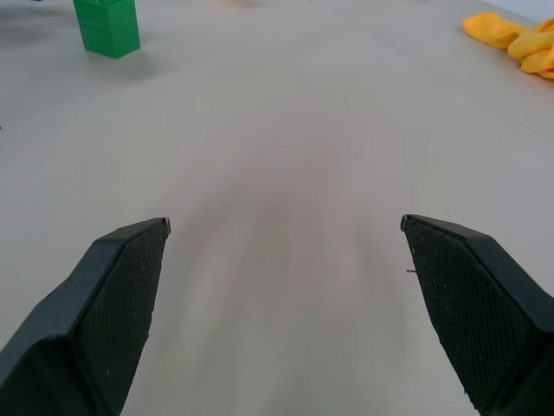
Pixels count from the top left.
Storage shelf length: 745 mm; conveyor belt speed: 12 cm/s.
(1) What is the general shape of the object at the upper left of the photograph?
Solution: A rectangular block
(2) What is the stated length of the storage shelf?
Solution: 745 mm
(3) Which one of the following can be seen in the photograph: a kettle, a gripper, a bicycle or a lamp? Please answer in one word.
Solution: Gripper
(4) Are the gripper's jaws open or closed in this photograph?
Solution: They are open
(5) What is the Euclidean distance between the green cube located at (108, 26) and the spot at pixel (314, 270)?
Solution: approx 24.2 centimetres
